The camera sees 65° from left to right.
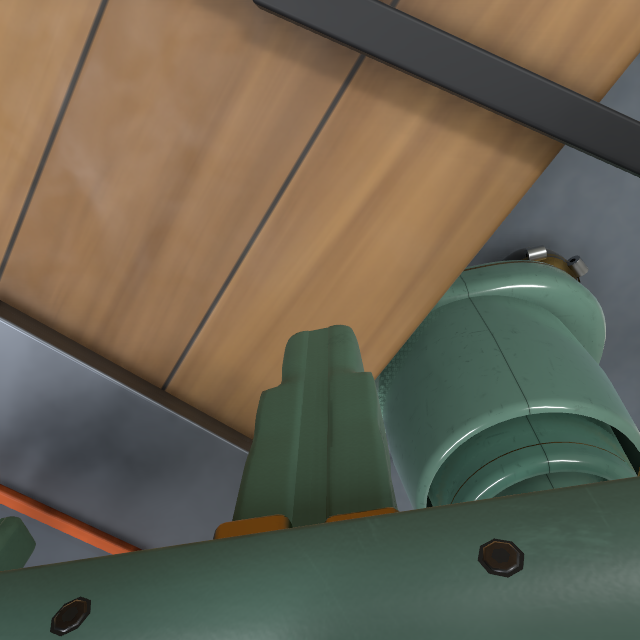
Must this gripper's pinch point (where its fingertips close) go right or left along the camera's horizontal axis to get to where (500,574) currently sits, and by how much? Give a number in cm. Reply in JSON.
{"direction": "right", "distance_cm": 1.7}

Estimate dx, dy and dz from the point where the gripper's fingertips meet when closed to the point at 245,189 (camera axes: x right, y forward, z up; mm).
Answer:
(-37, 85, 73)

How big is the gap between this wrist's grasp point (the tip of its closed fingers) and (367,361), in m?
0.127

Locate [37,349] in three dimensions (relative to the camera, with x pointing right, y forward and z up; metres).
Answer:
(-0.146, 0.260, -0.015)

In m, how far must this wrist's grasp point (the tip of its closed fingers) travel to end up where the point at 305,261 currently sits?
0.108

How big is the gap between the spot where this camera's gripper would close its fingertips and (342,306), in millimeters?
112

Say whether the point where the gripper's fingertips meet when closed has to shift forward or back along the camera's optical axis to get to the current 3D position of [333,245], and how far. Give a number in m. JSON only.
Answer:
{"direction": "forward", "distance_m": 0.096}

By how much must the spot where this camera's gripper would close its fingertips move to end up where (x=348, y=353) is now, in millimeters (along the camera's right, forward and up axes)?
(6, -22, 2)

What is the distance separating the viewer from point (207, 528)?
0.313 meters

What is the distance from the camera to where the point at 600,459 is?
0.576 m

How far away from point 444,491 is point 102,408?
1.646 ft

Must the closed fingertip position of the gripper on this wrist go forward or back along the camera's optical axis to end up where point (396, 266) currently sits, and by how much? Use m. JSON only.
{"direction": "forward", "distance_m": 0.101}

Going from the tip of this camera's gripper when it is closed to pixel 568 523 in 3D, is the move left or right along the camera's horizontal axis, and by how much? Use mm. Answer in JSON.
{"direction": "right", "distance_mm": 26}

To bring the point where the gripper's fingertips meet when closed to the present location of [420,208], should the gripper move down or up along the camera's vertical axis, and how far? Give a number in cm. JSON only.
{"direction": "up", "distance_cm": 6.4}

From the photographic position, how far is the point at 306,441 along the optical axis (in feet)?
0.332

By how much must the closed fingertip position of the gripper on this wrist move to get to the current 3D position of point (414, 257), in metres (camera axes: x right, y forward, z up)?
(0.045, 0.098, 0.042)

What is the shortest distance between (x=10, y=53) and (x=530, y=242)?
1.032 metres

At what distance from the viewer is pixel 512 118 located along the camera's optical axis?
20.8 cm

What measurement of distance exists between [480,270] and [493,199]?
2.233 ft

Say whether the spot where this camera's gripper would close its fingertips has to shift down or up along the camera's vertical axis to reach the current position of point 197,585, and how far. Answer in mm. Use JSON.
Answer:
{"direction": "down", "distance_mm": 20}
